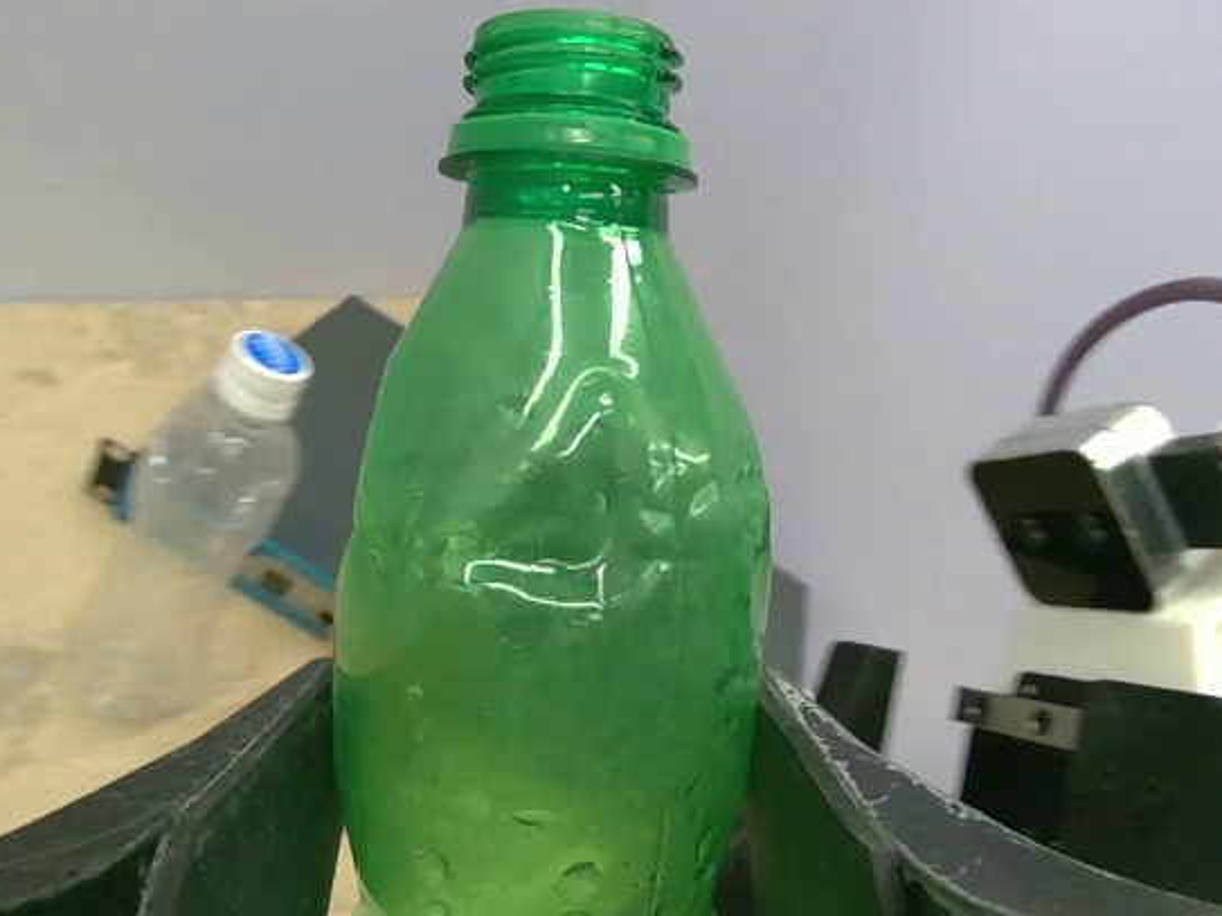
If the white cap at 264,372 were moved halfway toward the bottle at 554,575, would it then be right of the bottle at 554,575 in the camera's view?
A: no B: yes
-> A
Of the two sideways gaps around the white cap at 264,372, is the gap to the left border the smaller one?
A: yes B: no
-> A
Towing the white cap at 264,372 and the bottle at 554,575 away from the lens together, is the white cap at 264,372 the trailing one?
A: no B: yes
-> A
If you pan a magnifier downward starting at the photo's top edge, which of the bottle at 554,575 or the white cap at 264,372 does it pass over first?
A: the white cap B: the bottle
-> A
